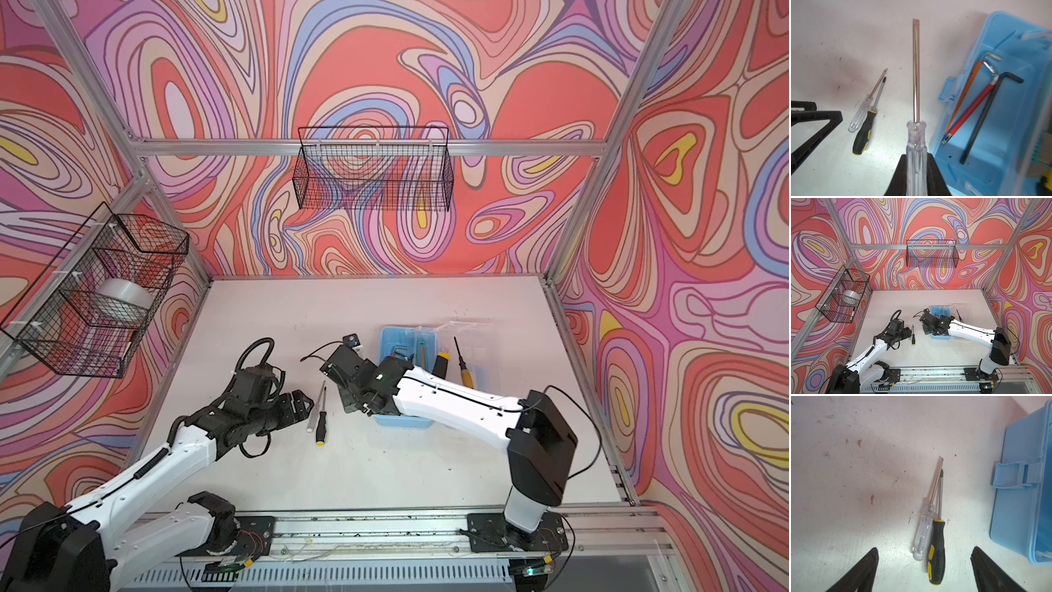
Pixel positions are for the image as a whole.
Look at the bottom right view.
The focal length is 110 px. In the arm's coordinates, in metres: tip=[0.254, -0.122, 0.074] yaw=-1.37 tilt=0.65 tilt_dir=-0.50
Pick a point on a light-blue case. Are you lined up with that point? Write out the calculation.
Light-blue case: pixel (1020, 506)
Going straight down, the gripper lands at: (902, 532)
Offset right in the picture ≈ 0.192 m
Offset up in the picture ≈ 0.028 m
Picture right, in the arm's axes = (cos(yaw), sin(yaw)) = (cos(-1.37), sin(-1.37)) = (0.199, -0.980)
Picture up, in the arm's axes = (-sin(yaw), cos(yaw)) = (0.980, 0.199)
Move = offset right × picture right + offset up × picture up = 0.192 × (0.199, -0.980) + 0.028 × (0.980, 0.199) = (0.066, -0.183) m
Target = tip + move = (0.254, -0.122) + (0.066, -0.183) = (0.320, -0.305) m
Distance to move = √(0.066² + (-0.183)²) = 0.195 m
Lined up (within 0.02 m)? 0.195 ≥ 0.02, so no
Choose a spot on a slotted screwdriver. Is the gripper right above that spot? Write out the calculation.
Slotted screwdriver: pixel (923, 533)
Going straight down, the gripper lands at: (902, 532)
Offset right in the picture ≈ 0.028 m
Offset up in the picture ≈ -0.003 m
Picture right, in the arm's axes = (cos(yaw), sin(yaw)) = (cos(-1.37), sin(-1.37)) = (0.199, -0.980)
Picture up, in the arm's axes = (-sin(yaw), cos(yaw)) = (0.980, 0.199)
Move = offset right × picture right + offset up × picture up = 0.028 × (0.199, -0.980) + (-0.003) × (0.980, 0.199) = (0.003, -0.028) m
Target = tip + move = (0.254, -0.122) + (0.003, -0.028) = (0.257, -0.150) m
Distance to move = √(0.003² + (-0.028)²) = 0.028 m
Lined up (within 0.02 m)? 0.028 ≥ 0.02, so no
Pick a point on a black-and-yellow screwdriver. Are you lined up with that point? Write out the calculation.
Black-and-yellow screwdriver: pixel (938, 530)
Going straight down, the gripper lands at: (902, 532)
Offset right in the picture ≈ 0.051 m
Offset up in the picture ≈ -0.001 m
Picture right, in the arm's axes = (cos(yaw), sin(yaw)) = (cos(-1.37), sin(-1.37)) = (0.199, -0.980)
Picture up, in the arm's axes = (-sin(yaw), cos(yaw)) = (0.980, 0.199)
Move = offset right × picture right + offset up × picture up = 0.051 × (0.199, -0.980) + (-0.001) × (0.980, 0.199) = (0.009, -0.050) m
Target = tip + move = (0.254, -0.122) + (0.009, -0.050) = (0.263, -0.172) m
Distance to move = √(0.009² + (-0.050)²) = 0.051 m
Lined up (within 0.02 m)? 0.051 ≥ 0.02, so no
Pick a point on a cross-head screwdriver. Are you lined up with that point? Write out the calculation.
Cross-head screwdriver: pixel (936, 552)
Going straight down, the gripper lands at: (902, 532)
Offset right in the picture ≈ 0.044 m
Offset up in the picture ≈ -0.028 m
Picture right, in the arm's axes = (cos(yaw), sin(yaw)) = (cos(-1.37), sin(-1.37)) = (0.199, -0.980)
Picture up, in the arm's axes = (-sin(yaw), cos(yaw)) = (0.980, 0.199)
Move = offset right × picture right + offset up × picture up = 0.044 × (0.199, -0.980) + (-0.028) × (0.980, 0.199) = (-0.019, -0.049) m
Target = tip + move = (0.254, -0.122) + (-0.019, -0.049) = (0.235, -0.171) m
Distance to move = √((-0.019)² + (-0.049)²) = 0.053 m
Lined up (within 0.02 m)? 0.053 ≥ 0.02, so no
